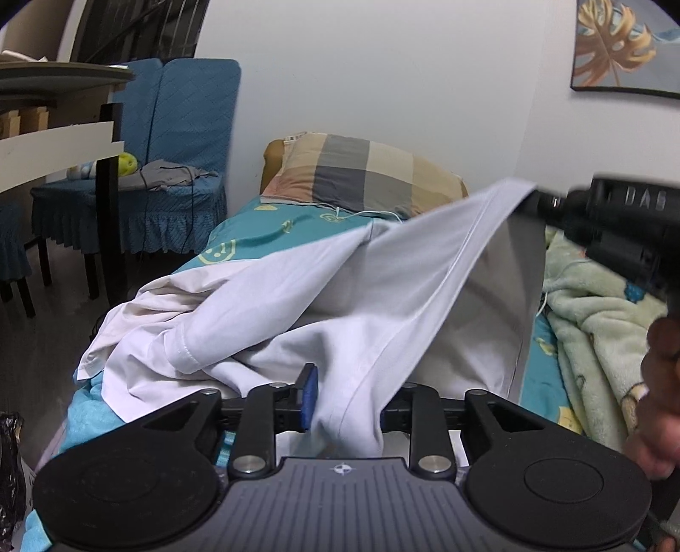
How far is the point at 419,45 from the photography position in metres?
1.012

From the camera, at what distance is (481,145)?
122.5 cm

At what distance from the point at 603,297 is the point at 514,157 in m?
1.134

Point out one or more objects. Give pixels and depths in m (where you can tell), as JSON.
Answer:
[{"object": "pale green blanket", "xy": [604, 306], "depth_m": 0.397}, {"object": "checked pillow", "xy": [361, 174], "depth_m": 1.028}, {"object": "teal bed sheet", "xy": [255, 229]}, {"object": "table", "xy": [55, 140]}, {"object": "white garment", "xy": [298, 297]}]

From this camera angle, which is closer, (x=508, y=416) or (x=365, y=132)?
(x=508, y=416)

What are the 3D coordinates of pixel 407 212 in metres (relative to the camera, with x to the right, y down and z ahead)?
(0.217, -0.282, 1.018)

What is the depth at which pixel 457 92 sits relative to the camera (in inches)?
43.84

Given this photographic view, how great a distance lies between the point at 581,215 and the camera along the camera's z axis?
0.122m

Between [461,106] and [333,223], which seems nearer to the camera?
[333,223]

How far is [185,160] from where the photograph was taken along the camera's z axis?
1.129 m

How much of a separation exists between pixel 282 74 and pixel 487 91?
910 millimetres

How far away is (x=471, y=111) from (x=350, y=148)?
62.6 centimetres

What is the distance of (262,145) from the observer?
1.207 m

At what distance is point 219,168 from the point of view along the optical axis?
47.25 inches

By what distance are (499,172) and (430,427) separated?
1539 mm

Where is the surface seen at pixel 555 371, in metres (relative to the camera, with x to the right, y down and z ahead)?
(0.377, 0.131, 0.457)

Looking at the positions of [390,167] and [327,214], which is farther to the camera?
[390,167]

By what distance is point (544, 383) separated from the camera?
0.435m
